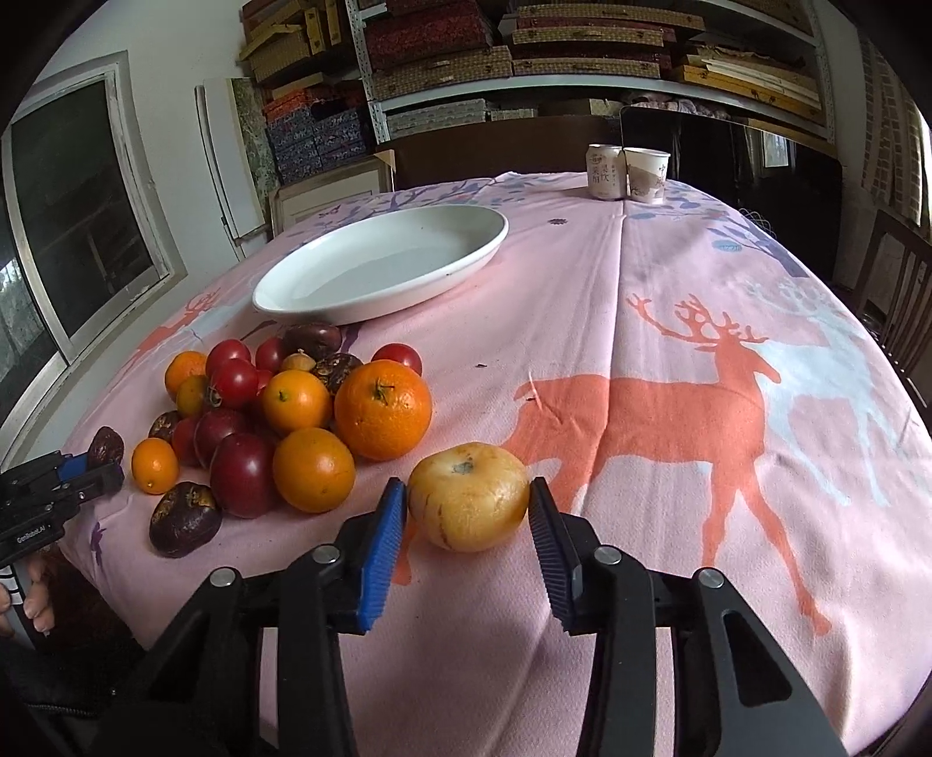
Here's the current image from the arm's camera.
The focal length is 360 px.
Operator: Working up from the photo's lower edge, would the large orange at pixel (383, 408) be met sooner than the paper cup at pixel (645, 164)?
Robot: yes
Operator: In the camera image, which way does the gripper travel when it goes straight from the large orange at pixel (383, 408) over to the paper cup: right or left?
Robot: right
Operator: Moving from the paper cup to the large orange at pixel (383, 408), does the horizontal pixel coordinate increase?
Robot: no
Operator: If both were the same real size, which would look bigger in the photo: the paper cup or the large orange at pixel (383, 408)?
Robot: the large orange
